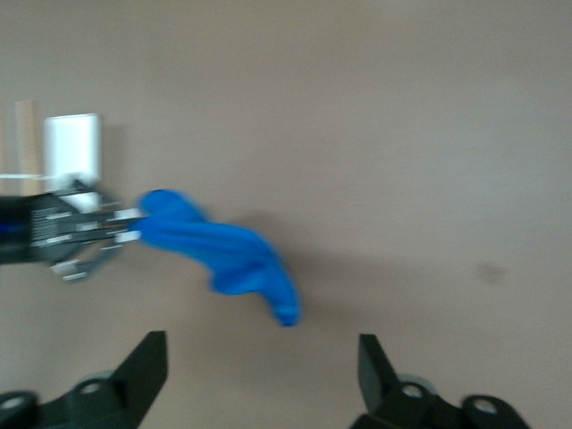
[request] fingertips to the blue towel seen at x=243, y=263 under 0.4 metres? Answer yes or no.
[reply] yes
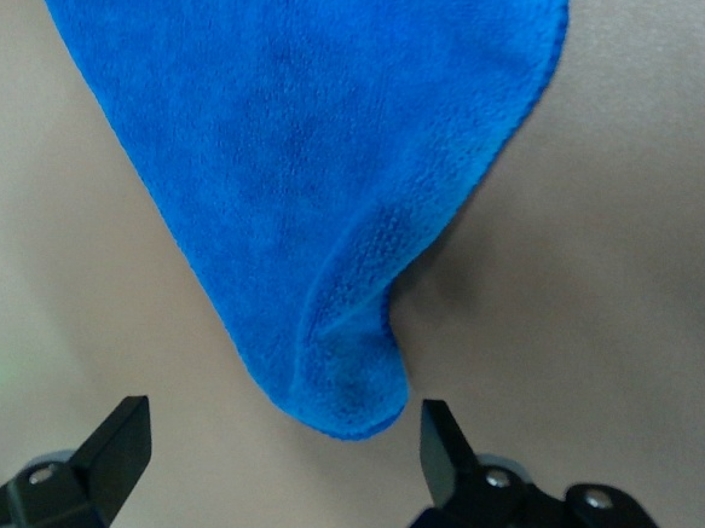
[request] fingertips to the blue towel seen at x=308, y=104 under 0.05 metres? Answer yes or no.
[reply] no
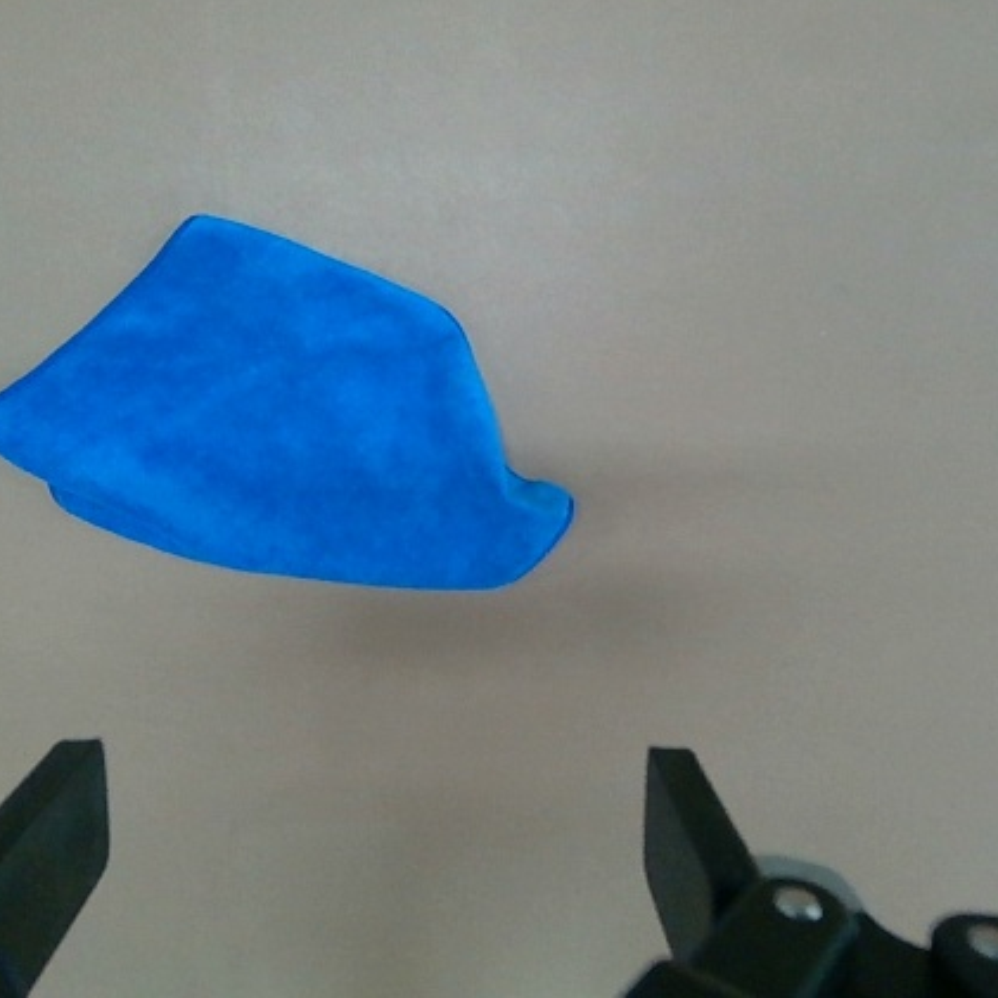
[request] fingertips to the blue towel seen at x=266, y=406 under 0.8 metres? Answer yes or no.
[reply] yes
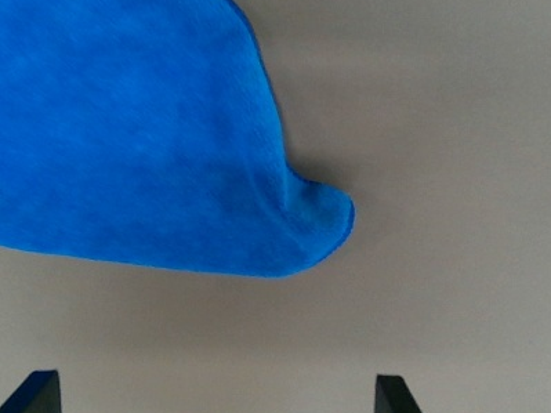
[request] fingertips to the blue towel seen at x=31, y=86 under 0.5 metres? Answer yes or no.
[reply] yes
